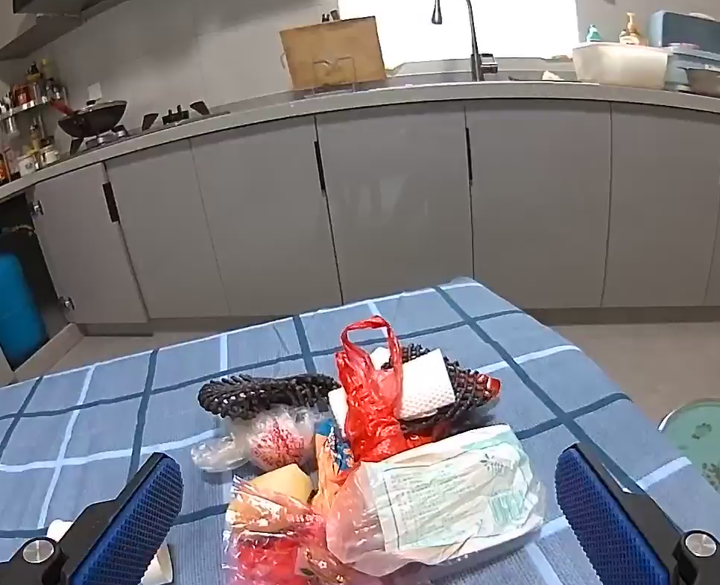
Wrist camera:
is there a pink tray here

no

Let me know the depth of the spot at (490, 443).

30.8 centimeters

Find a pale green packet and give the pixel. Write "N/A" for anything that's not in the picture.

(444, 504)

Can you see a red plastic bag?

yes

